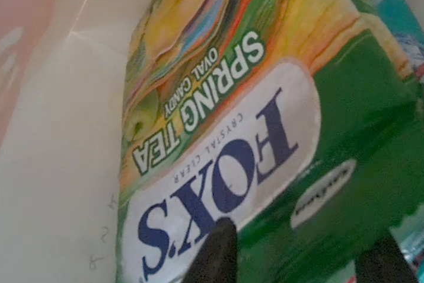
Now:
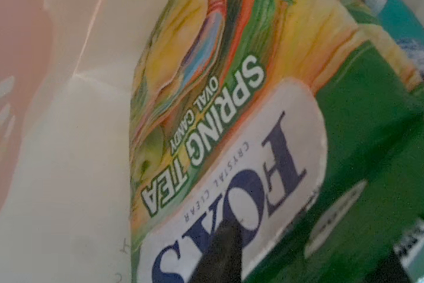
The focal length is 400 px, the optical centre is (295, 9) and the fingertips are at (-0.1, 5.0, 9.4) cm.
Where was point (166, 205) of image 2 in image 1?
[156, 166]
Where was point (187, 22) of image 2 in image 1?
out of view
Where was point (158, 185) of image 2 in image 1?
[149, 146]
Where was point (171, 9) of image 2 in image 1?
out of view
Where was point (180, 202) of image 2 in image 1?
[171, 164]
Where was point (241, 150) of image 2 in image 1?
[235, 120]
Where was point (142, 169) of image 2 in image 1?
[134, 129]
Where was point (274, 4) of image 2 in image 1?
out of view
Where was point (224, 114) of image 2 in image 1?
[221, 85]
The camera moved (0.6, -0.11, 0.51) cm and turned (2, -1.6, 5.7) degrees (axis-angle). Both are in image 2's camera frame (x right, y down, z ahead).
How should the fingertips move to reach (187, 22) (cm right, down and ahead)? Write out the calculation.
Match in image 1: out of view, so can't triangulate
Depth by eye: about 17.4 cm
Right of the camera = (x - centre x) * depth / focal length = (187 - 295) * 17.4 / 400 = -4.7 cm
Down from the camera = (y - centre y) * depth / focal length = (22 - 9) * 17.4 / 400 = 0.6 cm
Offset = (right, down, depth) - fingertips = (-4.7, 0.6, 17.4) - (-0.1, 5.0, 9.4) = (-4.6, -4.4, 8.0) cm
Would the fingertips close on that exact spot? no
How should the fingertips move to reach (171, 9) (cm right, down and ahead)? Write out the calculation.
Match in image 1: out of view, so can't triangulate
Depth by eye: about 19.8 cm
Right of the camera = (x - centre x) * depth / focal length = (171 - 295) * 19.8 / 400 = -6.1 cm
Down from the camera = (y - centre y) * depth / focal length = (9 - 9) * 19.8 / 400 = 0.0 cm
Offset = (right, down, depth) - fingertips = (-6.1, 0.0, 19.8) - (-0.1, 5.0, 9.4) = (-6.0, -5.0, 10.4) cm
Would the fingertips close on that exact spot? no
